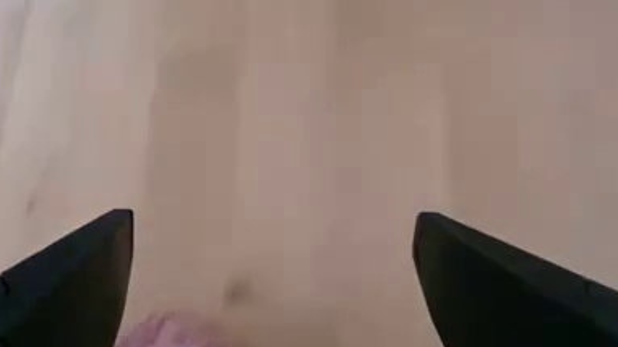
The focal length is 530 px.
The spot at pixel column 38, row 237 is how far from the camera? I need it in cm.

25.2 cm

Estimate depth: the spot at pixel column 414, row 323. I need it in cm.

21.4 cm

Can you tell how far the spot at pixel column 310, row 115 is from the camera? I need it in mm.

247 mm

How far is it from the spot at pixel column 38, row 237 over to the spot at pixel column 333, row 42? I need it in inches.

7.0 in

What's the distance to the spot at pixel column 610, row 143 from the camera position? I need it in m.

0.222 m

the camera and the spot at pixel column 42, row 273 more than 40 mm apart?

yep

